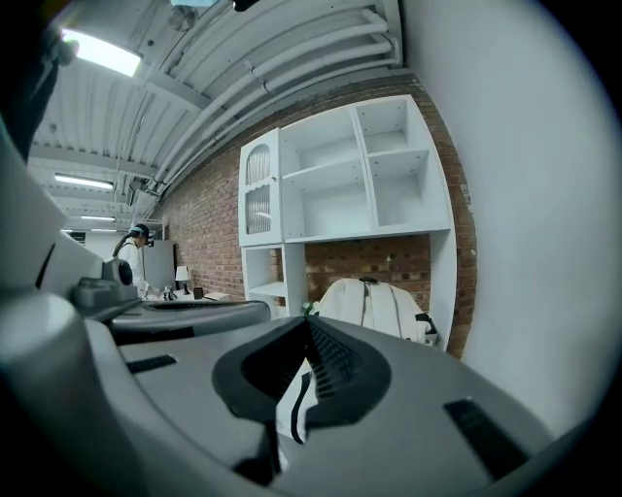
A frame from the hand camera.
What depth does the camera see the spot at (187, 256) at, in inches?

The depth is 70.0 in.

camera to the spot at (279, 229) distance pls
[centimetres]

67.0 cm, roughly.

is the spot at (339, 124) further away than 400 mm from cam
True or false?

True

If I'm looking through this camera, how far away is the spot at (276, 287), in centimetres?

Maybe 83.6 cm.

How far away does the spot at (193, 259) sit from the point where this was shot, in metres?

1.681 m, roughly.

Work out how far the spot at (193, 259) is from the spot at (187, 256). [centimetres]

About 24.6 cm, straight-line.

